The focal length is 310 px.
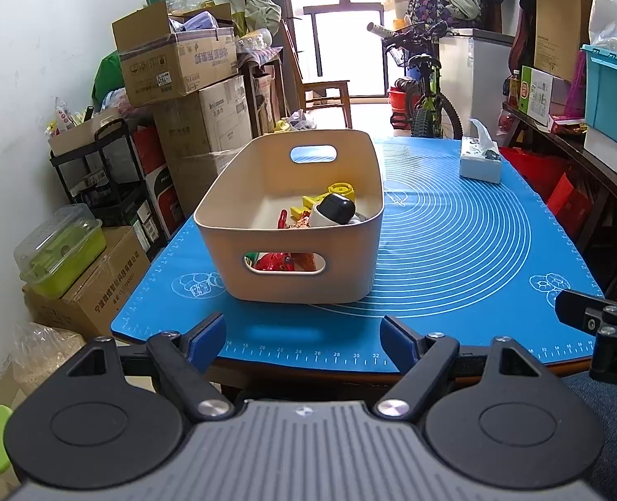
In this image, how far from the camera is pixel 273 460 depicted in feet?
0.145

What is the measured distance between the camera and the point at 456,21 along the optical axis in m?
1.443

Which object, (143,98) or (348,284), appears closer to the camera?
(348,284)

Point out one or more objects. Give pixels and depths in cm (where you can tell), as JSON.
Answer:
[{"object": "blue mat", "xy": [460, 240], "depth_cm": 40.6}, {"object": "black cart", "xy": [99, 170]}, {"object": "beige bin", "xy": [263, 265]}, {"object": "tissue box", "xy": [480, 164], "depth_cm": 52.2}]

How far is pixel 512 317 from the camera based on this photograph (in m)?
0.289

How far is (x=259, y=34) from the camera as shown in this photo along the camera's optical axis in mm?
1438

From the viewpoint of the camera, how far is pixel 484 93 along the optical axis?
1.249 meters

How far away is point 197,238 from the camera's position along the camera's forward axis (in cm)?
47.3

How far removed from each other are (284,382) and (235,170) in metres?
0.291

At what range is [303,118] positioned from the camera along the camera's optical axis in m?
1.923

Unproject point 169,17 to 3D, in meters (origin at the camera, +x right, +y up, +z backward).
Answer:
(-0.440, 0.733, -0.682)

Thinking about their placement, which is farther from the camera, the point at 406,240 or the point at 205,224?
the point at 406,240

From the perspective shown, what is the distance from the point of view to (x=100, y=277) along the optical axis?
0.812 meters

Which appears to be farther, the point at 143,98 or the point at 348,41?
the point at 348,41

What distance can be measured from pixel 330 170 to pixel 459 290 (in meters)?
0.299

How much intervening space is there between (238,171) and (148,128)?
2.925 feet

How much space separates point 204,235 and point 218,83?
1015mm

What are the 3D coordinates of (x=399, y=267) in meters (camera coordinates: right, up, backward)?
(0.117, -0.021, -0.379)
